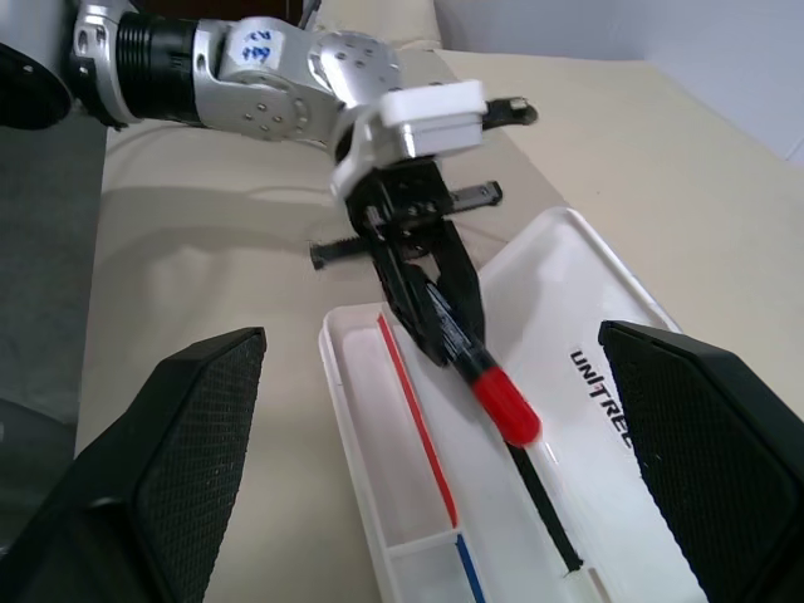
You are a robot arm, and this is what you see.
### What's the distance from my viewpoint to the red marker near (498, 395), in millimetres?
Roughly 218 mm.

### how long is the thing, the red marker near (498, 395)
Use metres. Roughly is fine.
close to 0.08 m

